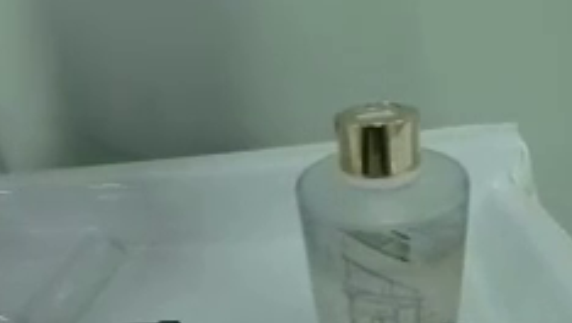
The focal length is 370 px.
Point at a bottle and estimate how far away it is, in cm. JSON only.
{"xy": [377, 241], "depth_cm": 12.4}
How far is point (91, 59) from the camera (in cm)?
35.9
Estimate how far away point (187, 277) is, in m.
0.210
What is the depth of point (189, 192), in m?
0.237
